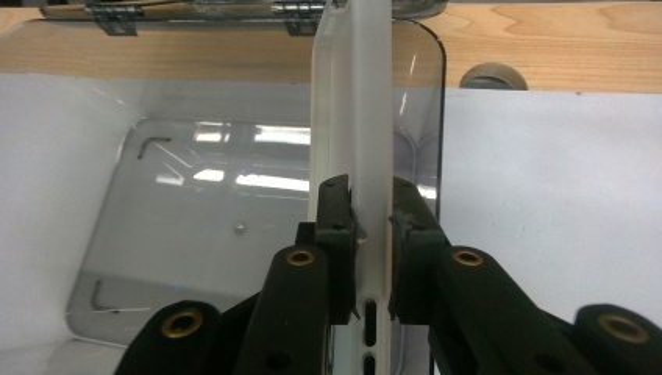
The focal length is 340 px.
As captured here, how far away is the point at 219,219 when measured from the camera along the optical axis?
0.771 feet

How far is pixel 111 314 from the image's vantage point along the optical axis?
0.224m

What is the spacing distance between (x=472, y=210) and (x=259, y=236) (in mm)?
138

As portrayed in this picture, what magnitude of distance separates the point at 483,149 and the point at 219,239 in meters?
0.187

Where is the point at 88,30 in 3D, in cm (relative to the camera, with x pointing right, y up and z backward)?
(-13.1, 8.5, -18.2)

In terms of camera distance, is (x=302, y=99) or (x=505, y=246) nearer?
(x=505, y=246)

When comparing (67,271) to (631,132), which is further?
(67,271)

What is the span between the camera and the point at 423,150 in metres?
0.223

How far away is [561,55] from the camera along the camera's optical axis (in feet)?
0.855

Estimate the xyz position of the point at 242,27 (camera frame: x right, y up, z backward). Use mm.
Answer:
(-44, 80, -170)

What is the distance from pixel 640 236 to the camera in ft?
0.640

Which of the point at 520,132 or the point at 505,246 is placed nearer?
the point at 505,246

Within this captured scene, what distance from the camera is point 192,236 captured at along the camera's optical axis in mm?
234

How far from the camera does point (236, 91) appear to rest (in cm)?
26.7

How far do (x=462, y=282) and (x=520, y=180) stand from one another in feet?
0.593

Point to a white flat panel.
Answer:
[355, 117]

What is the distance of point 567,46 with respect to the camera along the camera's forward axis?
26.2cm

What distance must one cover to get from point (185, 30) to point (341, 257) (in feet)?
0.533
